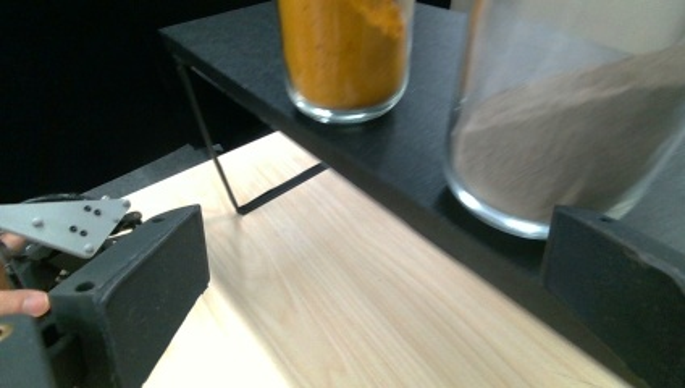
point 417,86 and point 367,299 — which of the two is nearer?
point 417,86

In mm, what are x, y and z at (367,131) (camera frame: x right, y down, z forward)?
(12, -29, 166)

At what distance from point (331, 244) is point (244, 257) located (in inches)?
3.48

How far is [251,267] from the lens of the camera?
34.3 centimetres

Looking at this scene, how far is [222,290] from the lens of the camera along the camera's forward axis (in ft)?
1.066

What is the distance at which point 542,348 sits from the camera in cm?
27.7

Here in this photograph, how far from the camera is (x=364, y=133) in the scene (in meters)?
0.164

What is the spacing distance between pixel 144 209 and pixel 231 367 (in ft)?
0.745

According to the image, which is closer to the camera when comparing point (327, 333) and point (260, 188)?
point (327, 333)

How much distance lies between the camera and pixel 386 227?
37.6cm

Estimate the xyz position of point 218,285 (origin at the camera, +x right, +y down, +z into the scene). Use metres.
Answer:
(-0.115, 0.086, 0.329)

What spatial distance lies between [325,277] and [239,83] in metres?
0.197

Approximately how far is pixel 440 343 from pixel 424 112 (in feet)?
0.647

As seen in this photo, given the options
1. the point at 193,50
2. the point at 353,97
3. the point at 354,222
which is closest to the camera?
the point at 353,97

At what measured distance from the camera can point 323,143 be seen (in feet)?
0.533

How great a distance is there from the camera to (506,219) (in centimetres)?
11.7

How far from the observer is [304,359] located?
0.907ft
